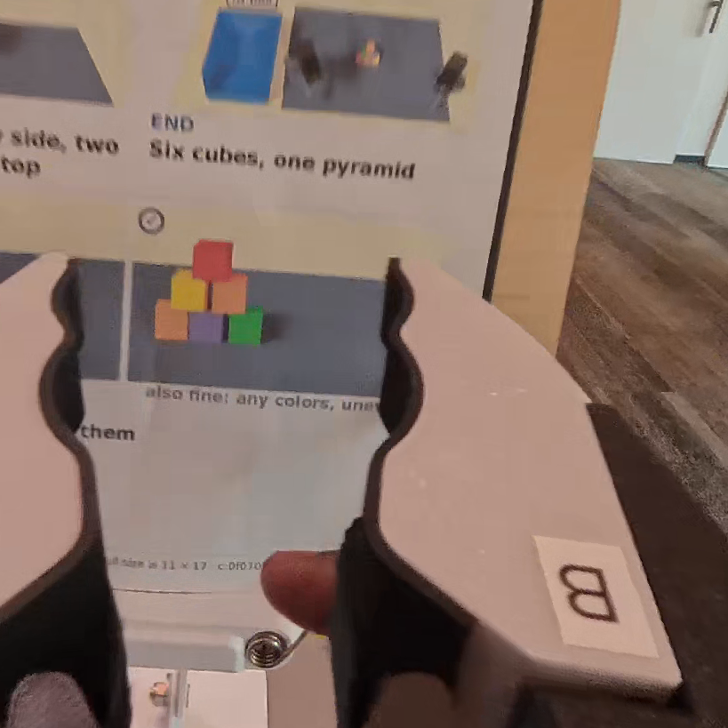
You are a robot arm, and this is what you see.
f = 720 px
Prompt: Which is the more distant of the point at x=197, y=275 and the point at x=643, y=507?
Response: The point at x=197, y=275

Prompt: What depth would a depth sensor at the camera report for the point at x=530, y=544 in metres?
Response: 0.079 meters

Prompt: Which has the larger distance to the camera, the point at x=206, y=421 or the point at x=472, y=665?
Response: The point at x=206, y=421

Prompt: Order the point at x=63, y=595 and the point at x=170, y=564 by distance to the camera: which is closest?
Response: The point at x=63, y=595

